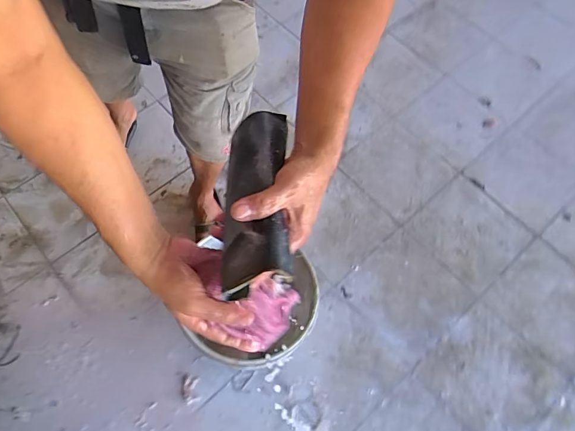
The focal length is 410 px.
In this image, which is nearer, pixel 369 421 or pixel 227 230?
pixel 227 230

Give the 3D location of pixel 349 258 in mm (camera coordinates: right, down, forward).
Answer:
(184, 129, 1251)

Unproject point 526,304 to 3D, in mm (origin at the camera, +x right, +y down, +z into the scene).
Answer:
(689, 257, 1242)

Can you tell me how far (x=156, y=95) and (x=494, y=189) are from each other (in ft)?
3.97

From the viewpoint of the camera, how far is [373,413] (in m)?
1.08

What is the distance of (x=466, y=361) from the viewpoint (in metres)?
1.16

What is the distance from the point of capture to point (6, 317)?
1.07 metres

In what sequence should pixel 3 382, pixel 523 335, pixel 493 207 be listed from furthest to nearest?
pixel 493 207 > pixel 523 335 > pixel 3 382

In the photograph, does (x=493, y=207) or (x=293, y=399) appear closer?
(x=293, y=399)

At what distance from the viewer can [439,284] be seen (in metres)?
1.25

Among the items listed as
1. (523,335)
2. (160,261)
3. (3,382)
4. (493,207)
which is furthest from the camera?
(493,207)

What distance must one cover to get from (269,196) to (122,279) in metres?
0.91

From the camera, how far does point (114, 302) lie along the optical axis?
112.1 cm

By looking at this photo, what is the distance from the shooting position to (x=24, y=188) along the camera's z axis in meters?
1.23

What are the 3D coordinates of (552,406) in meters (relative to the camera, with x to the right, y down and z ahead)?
(0.698, 0.509, 1.143)

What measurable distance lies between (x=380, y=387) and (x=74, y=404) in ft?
2.66

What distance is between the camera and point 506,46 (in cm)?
166.5

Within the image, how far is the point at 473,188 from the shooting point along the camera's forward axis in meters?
1.37

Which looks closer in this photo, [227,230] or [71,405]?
[227,230]

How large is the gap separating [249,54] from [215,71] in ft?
0.25

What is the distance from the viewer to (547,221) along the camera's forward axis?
1366mm

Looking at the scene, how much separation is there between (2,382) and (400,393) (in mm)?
1052

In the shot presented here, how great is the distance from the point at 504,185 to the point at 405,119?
0.40 m
